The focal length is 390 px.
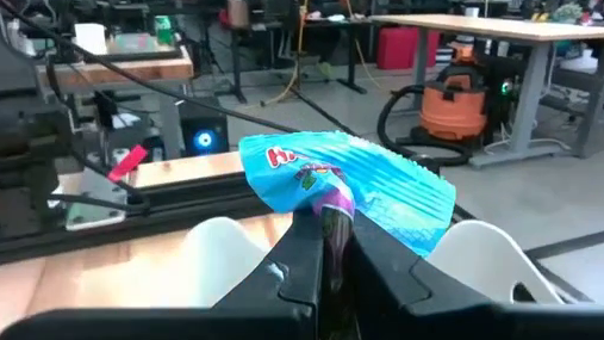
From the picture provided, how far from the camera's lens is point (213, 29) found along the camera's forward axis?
4.04m

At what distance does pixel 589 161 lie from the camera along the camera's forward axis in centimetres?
254.5

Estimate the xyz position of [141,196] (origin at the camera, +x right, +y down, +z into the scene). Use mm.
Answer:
(-161, 26, 389)

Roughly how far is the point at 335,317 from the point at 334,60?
436.5cm

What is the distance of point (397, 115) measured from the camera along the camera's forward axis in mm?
3315

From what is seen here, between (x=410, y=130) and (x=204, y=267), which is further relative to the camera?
(x=410, y=130)

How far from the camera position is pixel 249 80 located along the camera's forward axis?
4.17 metres

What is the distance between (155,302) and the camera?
29.6 cm

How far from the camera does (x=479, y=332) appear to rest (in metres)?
0.04

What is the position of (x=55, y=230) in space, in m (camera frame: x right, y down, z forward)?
(-0.223, 0.055, 0.348)

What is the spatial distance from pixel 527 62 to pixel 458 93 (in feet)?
1.50

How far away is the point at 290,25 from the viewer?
11.912 feet

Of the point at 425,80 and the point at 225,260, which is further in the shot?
the point at 425,80

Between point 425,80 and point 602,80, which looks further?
point 425,80

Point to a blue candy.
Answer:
(350, 184)

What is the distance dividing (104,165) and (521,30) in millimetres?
2452

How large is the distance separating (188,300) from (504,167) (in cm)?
265.1

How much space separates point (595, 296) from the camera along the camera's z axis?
144.7cm
